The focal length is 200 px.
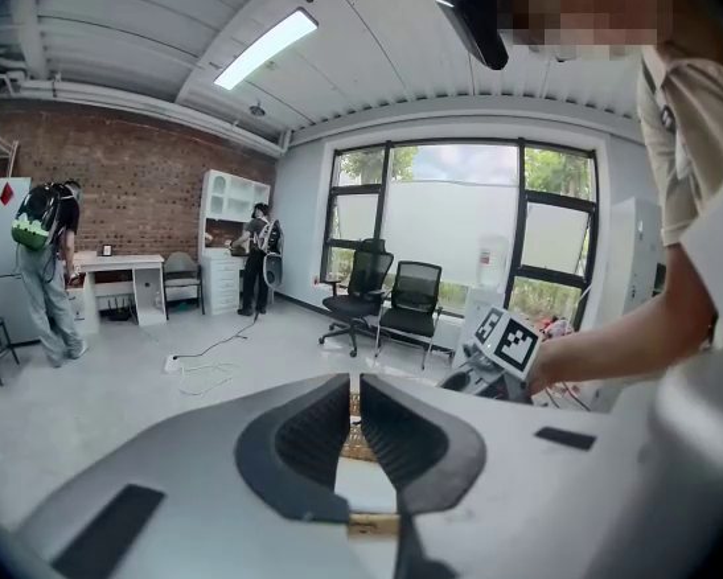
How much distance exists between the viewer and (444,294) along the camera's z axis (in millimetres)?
2464

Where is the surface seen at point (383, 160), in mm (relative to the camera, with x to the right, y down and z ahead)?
(337, -1833, 2513)

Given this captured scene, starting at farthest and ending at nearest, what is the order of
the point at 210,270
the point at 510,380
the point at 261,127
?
1. the point at 261,127
2. the point at 210,270
3. the point at 510,380

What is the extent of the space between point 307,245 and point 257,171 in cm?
166.3

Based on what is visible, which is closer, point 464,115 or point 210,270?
point 464,115

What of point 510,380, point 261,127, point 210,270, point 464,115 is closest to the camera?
point 510,380

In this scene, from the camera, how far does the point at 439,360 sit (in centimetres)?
211.8

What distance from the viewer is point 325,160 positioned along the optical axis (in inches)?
108.08

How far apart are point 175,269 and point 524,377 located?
131.34 inches

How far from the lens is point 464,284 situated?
7.638 ft

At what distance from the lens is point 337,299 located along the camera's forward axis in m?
2.19

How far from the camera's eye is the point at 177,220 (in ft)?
6.71

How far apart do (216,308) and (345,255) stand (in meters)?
2.04

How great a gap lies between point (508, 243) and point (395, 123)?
1.98 metres

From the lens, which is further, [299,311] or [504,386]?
[299,311]

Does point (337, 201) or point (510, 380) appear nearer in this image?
point (510, 380)

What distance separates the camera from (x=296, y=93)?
1766 millimetres

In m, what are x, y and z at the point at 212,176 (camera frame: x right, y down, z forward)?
(-2.043, -1.531, 2.078)

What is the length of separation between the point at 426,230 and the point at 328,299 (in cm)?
151.1

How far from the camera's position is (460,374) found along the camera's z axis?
290 mm

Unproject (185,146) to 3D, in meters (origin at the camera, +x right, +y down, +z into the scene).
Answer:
(-2.432, -1.963, 1.787)

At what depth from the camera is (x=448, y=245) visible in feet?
7.71

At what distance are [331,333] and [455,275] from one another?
1.66 m
